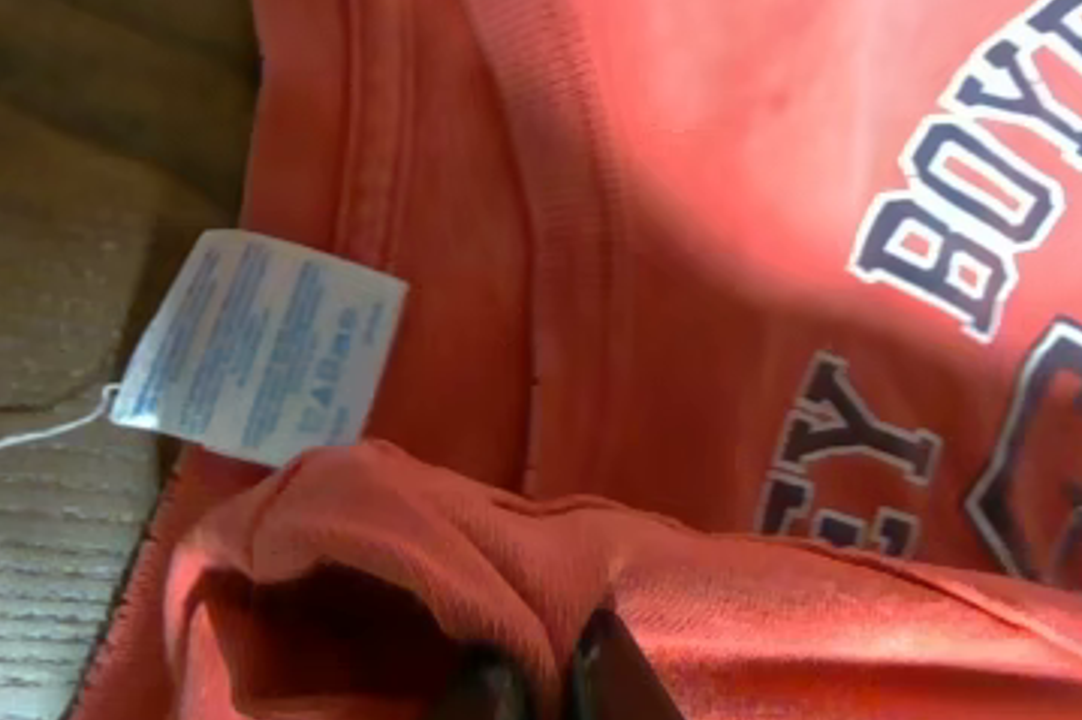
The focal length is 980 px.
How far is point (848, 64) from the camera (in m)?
0.189
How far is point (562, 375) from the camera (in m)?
0.168
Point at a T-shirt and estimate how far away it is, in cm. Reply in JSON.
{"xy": [893, 118], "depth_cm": 19.7}
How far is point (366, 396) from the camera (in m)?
0.154
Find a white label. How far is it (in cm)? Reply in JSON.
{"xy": [257, 360], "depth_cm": 14.8}
